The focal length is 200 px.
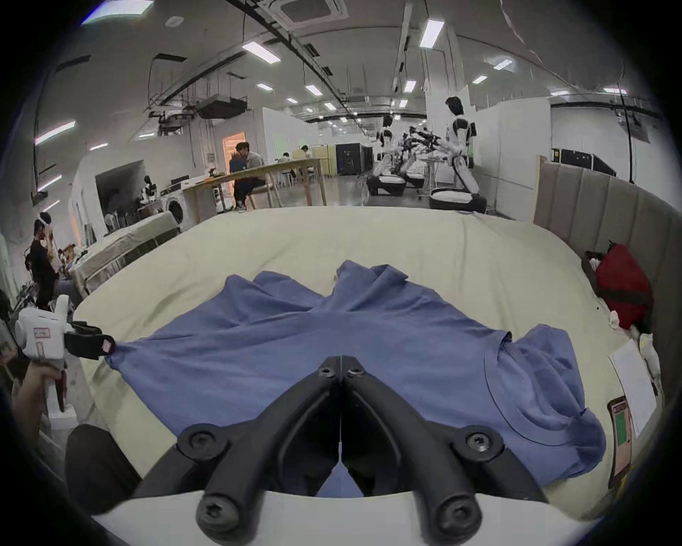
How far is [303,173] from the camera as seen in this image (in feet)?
5.643

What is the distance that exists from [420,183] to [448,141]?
2.480m

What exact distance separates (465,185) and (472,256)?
214.9 cm

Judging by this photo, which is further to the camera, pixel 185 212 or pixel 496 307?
pixel 185 212

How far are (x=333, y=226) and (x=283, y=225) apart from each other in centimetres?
21.9

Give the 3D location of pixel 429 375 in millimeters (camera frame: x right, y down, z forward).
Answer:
(105, 120, 204)

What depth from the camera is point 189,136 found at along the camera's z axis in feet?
16.005

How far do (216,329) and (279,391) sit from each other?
16.5 cm

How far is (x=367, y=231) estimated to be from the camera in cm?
65.6

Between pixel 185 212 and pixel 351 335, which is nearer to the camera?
pixel 351 335

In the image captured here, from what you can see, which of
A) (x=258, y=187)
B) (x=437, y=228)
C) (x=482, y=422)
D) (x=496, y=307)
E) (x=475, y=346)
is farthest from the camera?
(x=258, y=187)

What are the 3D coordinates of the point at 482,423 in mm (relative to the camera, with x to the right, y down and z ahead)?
(151, 161, 140)

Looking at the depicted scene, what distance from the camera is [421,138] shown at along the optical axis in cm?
205.9

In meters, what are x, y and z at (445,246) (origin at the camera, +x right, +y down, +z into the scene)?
(0.295, -0.077, 0.521)

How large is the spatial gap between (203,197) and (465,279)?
3.030 metres

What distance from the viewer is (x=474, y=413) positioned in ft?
0.503

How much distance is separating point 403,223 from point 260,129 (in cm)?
717.9

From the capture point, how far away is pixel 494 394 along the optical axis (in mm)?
165

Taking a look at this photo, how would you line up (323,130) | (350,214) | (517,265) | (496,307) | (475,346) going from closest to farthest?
(475,346)
(496,307)
(517,265)
(350,214)
(323,130)

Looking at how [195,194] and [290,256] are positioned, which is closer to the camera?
[290,256]

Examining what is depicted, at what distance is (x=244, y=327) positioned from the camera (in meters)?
0.287

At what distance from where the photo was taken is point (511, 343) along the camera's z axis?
0.211m

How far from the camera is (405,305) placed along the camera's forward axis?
313 mm
